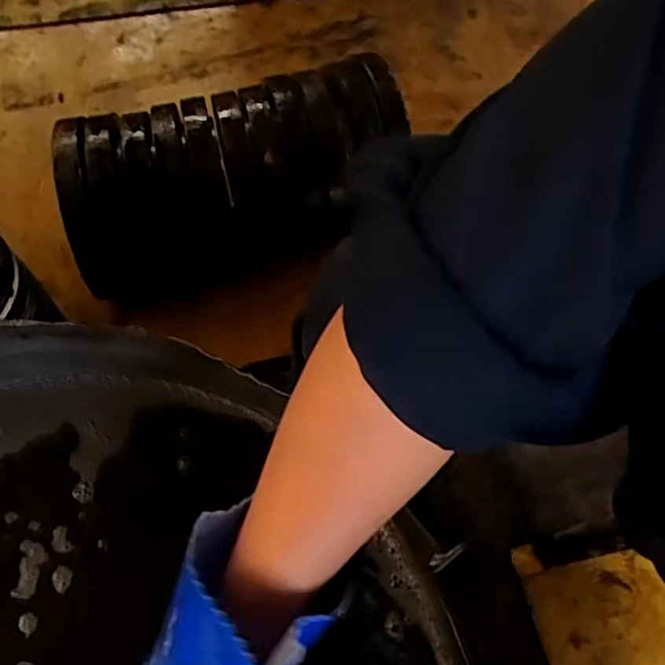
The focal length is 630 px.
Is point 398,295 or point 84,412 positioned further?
point 84,412

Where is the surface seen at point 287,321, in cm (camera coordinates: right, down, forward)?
(-6.2, -1.5, 85.8)

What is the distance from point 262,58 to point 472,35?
0.428 meters

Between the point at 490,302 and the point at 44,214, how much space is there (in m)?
0.912

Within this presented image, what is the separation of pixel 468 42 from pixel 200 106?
682mm

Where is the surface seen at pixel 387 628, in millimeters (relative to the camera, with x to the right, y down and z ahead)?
(38, 205, 435)

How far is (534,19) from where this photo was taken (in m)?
1.350

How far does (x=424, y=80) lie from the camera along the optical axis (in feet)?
3.750

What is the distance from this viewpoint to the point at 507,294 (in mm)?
213

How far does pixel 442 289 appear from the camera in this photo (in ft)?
0.722

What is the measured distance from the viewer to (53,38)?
1.039 metres

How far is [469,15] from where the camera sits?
4.037ft

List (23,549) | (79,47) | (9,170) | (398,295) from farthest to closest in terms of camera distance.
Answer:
(79,47) > (9,170) > (23,549) > (398,295)

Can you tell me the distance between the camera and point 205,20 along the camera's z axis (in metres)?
1.118

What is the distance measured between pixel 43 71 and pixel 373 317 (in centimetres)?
100.9

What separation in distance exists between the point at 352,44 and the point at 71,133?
23.35 inches

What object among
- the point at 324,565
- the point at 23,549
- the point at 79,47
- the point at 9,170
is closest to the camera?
the point at 324,565

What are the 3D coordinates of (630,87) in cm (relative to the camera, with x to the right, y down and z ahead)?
(8.1, -6.7, 17.1)

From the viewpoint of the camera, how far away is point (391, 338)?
0.231 m

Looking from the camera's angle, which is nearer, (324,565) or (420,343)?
(420,343)

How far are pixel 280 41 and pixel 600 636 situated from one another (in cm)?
102.9

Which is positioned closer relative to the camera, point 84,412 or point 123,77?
point 84,412

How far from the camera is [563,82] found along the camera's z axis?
0.189m
